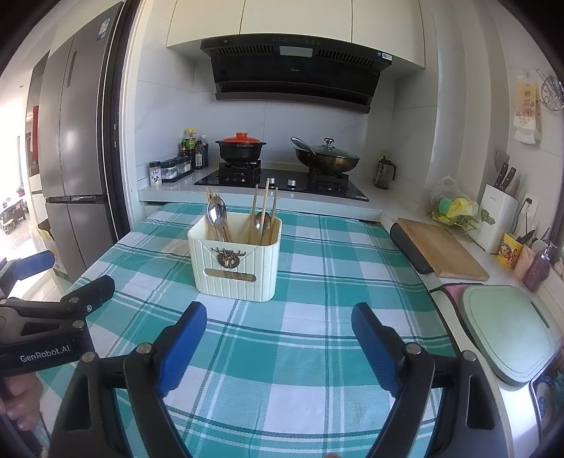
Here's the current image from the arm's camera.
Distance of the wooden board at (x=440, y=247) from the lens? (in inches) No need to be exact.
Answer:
19 inches
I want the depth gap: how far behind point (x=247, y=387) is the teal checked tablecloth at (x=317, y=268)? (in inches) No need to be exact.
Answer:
10 inches
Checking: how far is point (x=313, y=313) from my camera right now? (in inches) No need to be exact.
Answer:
15 inches
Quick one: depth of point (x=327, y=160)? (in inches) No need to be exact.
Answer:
34 inches
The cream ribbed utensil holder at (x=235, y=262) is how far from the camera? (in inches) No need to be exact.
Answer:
14 inches
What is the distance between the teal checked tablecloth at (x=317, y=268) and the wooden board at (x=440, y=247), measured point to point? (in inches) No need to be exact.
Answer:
15 inches
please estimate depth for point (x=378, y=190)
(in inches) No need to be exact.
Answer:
42 inches
